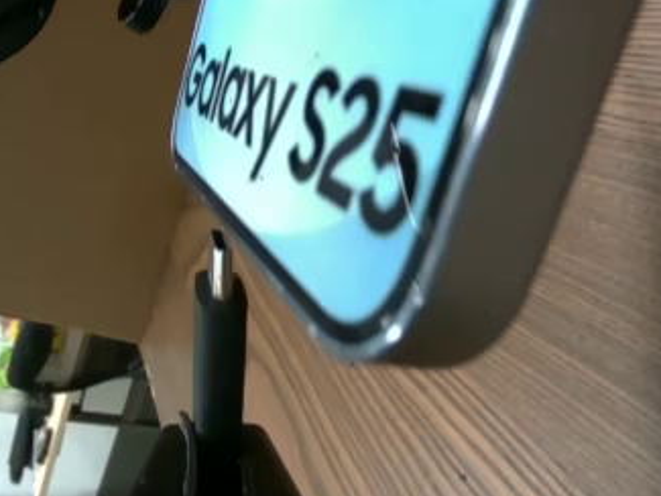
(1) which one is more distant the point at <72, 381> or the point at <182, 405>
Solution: the point at <72, 381>
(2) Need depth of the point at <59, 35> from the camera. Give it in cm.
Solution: around 66 centimetres
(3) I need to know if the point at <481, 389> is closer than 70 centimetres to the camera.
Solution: yes
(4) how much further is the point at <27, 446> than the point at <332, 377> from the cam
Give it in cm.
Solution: around 186 centimetres
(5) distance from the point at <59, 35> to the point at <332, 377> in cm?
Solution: around 48 centimetres
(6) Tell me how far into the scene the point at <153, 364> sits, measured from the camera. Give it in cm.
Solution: around 79 centimetres
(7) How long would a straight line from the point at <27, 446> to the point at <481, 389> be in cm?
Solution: around 238 centimetres
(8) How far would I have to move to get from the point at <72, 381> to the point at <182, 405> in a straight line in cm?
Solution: around 137 centimetres
